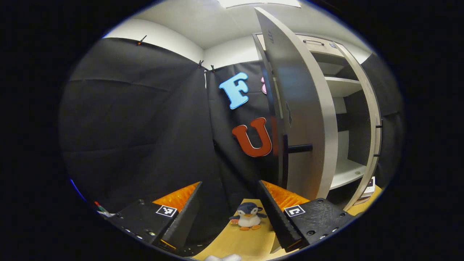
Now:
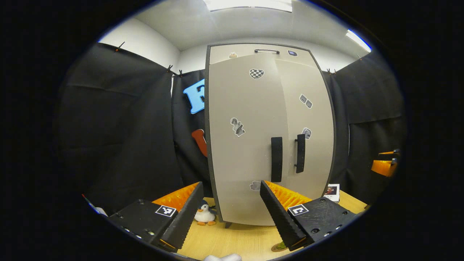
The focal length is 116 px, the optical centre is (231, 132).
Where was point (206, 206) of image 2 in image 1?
[256, 209]
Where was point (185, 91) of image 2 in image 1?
[221, 86]
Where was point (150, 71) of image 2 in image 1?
[181, 65]
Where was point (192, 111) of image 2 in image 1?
[231, 107]
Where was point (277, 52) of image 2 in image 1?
[322, 44]
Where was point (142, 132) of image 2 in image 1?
[178, 130]
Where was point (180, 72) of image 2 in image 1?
[212, 67]
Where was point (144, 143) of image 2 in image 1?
[181, 142]
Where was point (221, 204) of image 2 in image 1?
hidden
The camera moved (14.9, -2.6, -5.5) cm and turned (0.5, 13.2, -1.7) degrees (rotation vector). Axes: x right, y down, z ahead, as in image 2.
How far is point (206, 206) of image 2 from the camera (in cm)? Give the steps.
Same point in image 1: (256, 209)
Lens distortion: too large to triangulate
Estimated depth ≈ 54.3 cm
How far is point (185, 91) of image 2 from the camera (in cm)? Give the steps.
Same point in image 1: (221, 86)
Lens distortion: too large to triangulate
Estimated depth ≈ 103.7 cm
